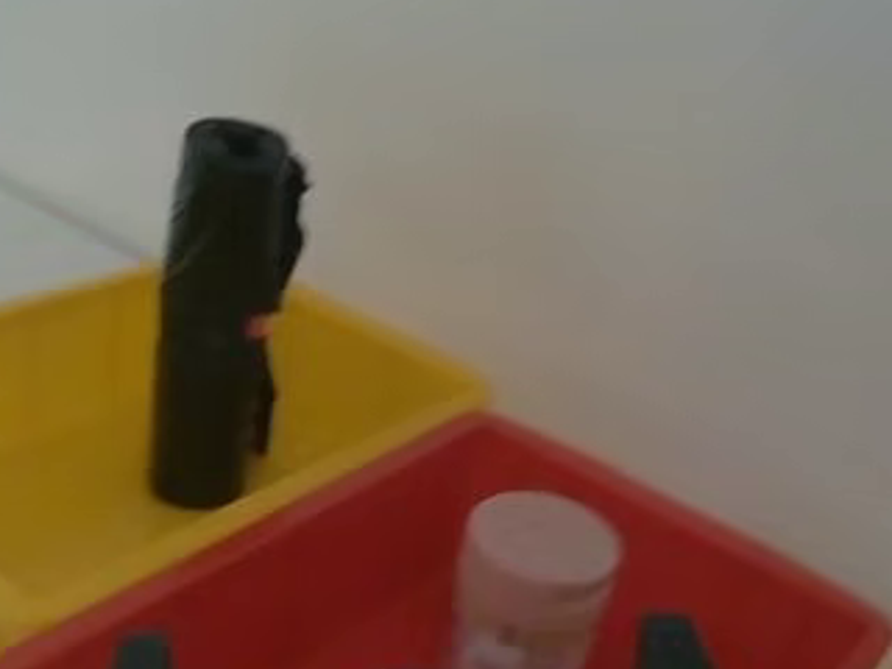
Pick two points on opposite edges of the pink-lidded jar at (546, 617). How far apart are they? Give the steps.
Real size ≈ 4.6 cm
Edges: (458, 587), (595, 635)
Size in pixels = √((595 - 458)² + (635 - 587)²) = 145 px
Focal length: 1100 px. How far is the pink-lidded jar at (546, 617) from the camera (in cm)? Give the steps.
Distance from the camera = focal length × real size / size in pixels = 1100 × 4.6 / 145 = 34.9 cm
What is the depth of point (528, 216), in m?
0.515
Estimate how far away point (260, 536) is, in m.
0.354
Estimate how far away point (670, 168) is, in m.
0.465
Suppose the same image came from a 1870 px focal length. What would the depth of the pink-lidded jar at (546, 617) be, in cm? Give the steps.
Distance from the camera = focal length × real size / size in pixels = 1870 × 4.6 / 145 = 59.3 cm
